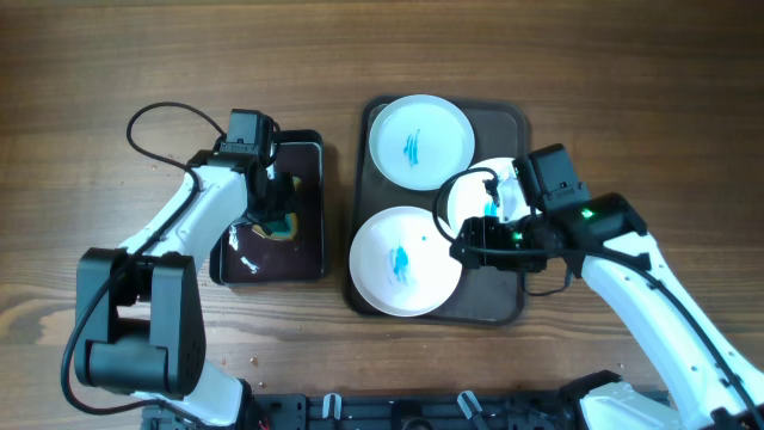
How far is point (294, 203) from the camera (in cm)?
81.4
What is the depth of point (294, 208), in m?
0.81
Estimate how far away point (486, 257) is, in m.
0.68
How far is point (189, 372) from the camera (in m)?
0.47
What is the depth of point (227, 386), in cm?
65.4
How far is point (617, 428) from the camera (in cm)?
60.4
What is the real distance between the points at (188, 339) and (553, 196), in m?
0.40
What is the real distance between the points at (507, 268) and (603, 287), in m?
0.19
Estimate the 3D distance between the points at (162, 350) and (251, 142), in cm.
32.2
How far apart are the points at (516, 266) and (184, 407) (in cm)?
42.3
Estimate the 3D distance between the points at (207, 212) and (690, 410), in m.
0.46
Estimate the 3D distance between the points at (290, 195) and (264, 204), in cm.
6.1
